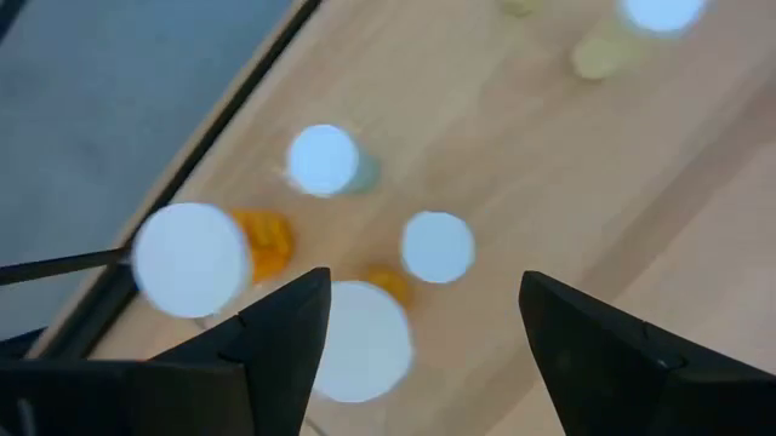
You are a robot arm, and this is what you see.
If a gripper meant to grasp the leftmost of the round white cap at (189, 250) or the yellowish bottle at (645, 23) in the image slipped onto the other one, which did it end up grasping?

The yellowish bottle

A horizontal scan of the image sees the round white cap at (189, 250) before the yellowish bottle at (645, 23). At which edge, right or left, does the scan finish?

Right

